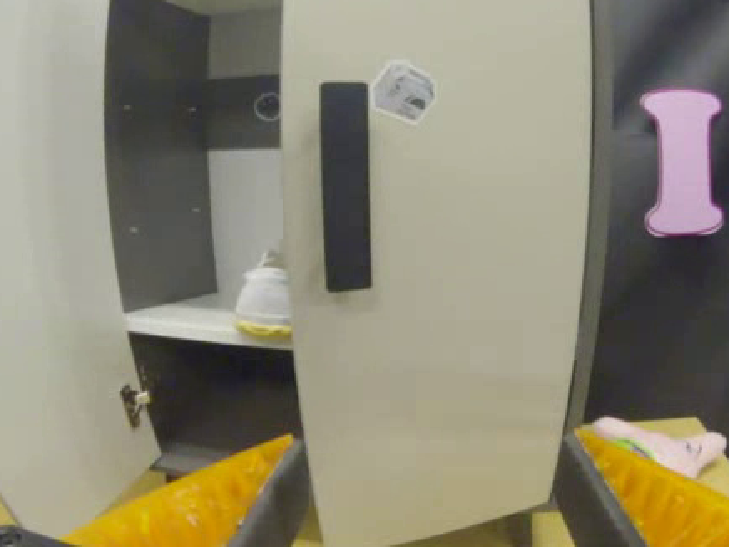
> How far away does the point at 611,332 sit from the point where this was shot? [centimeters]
Approximately 99.8 cm
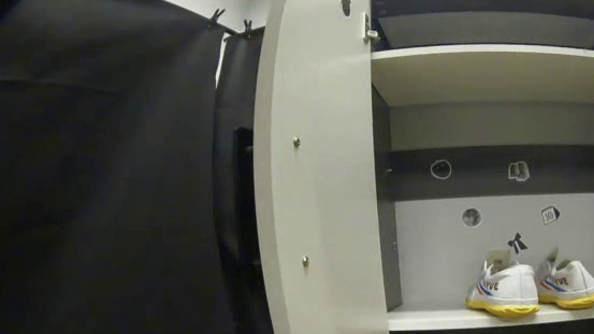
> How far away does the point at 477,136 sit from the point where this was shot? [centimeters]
Approximately 64.0 cm
